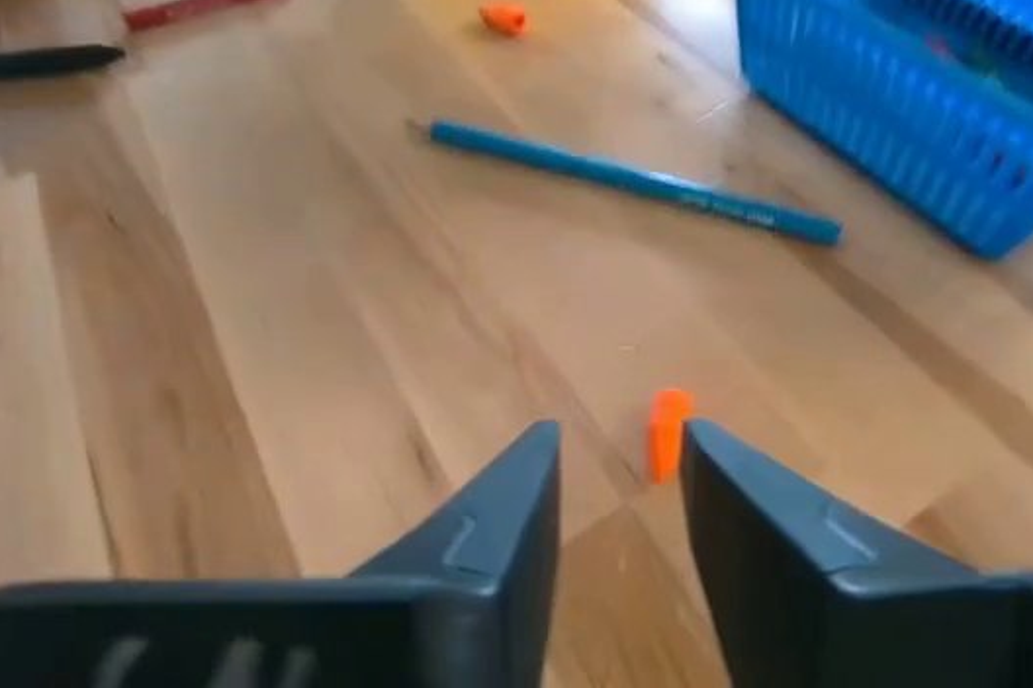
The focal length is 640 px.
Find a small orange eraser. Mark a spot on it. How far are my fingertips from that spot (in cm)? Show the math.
Where the fingertips would meet: pixel (629, 445), depth ≈ 10.9 cm
Small orange eraser: pixel (675, 401), depth ≈ 18.0 cm
Ahead = object depth - fingertip depth = 18.0 - 10.9 = 7.1 cm
Right of the fingertips ≈ 2.0 cm
Down from the fingertips ≈ 0.0 cm
Total distance = √(ahead² + right² + down²) = √(7.1² + 2.0² + 0.0²) = 7.4 cm
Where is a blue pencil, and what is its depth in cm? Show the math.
Location: (658, 186)
Edges: (431, 126), (840, 235)
Span in pixels = √((840 - 431)² + (235 - 126)²) = 423 px
True span ≈ 15.8 cm
Distance from the camera = focal length × true span / span in pixels = 640 × 15.8 / 423 = 23.9 cm
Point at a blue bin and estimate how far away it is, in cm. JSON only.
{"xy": [988, 90], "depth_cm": 17.3}
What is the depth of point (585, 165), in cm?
23.5
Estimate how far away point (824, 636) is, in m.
0.06
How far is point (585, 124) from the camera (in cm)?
25.5
